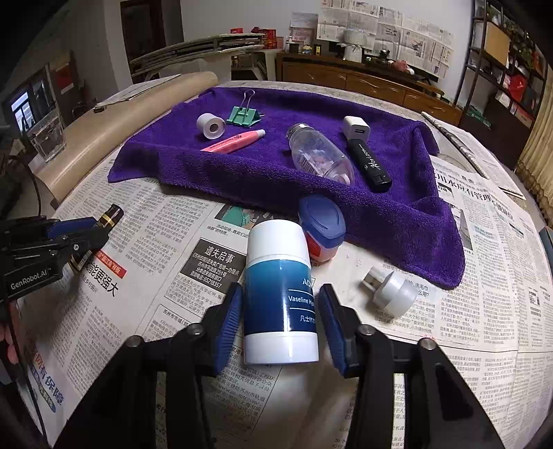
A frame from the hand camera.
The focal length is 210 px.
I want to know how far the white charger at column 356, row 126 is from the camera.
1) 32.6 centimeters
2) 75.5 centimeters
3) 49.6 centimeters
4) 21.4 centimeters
4

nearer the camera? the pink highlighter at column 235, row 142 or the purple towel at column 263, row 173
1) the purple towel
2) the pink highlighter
1

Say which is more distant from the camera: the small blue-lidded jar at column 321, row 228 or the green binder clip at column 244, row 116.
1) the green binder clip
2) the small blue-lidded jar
1

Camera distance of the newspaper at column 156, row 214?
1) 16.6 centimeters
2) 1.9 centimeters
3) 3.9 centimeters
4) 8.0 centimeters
1

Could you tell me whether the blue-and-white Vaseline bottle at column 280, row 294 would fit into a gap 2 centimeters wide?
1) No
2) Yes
1

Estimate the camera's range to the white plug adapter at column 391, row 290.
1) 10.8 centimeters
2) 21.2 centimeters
1

